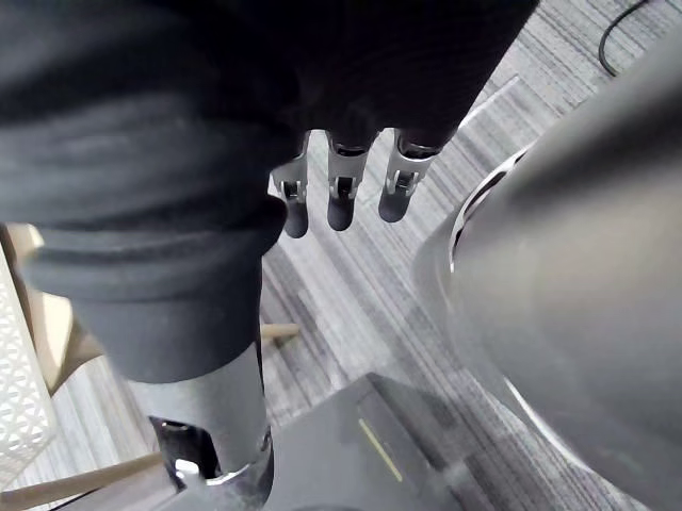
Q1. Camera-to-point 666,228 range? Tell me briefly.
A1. Depth: 7.7 cm.

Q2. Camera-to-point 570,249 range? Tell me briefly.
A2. Depth: 9.9 cm.

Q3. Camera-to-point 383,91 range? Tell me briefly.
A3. Depth: 7.2 cm.

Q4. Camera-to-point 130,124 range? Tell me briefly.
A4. Depth: 3.9 cm.

